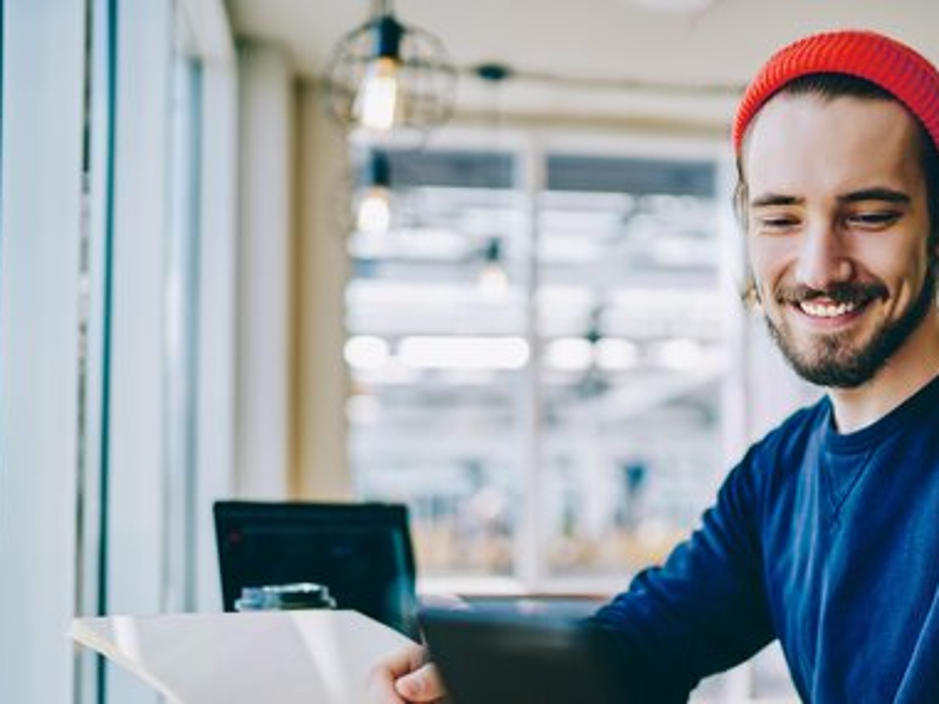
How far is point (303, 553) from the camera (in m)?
1.891
